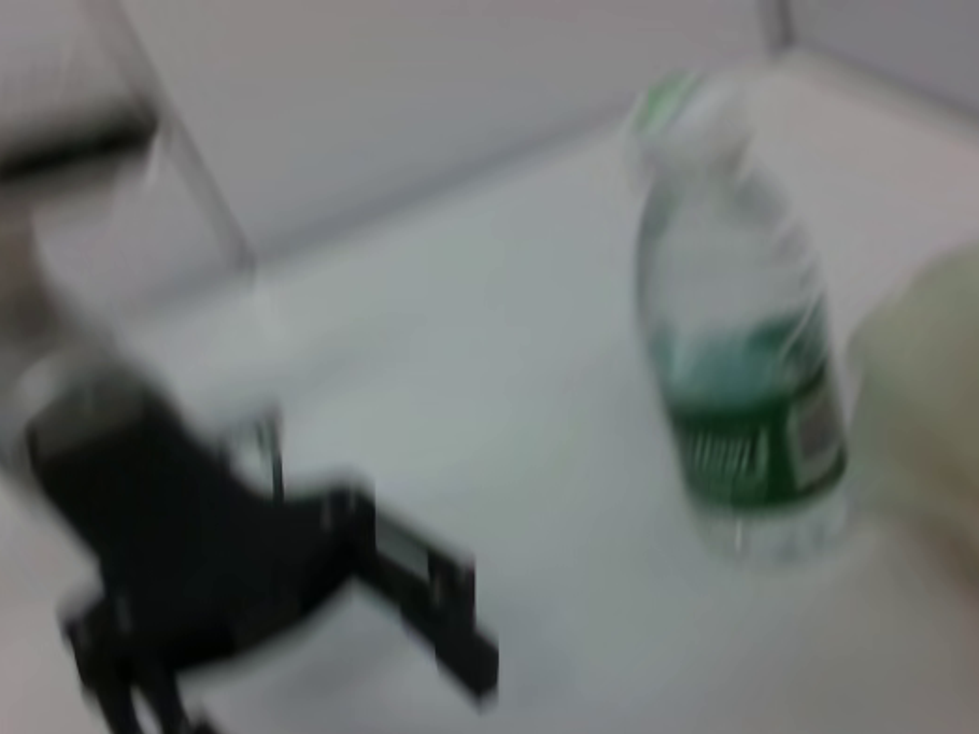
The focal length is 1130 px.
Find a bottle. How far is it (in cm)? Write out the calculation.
Location: (727, 284)
Opposite edges: (646, 341), (823, 293)
Span in the image = √((823 - 646)² + (341 - 293)²) = 183 px
Real span ≈ 5.8 cm
Depth = focal length · real span / span in the image = 1130 · 5.8 / 183 = 35.8 cm
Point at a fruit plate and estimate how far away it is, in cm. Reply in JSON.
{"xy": [944, 353], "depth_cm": 43.1}
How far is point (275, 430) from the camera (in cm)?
59.4
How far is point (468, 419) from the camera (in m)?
0.556
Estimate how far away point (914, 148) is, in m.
0.647
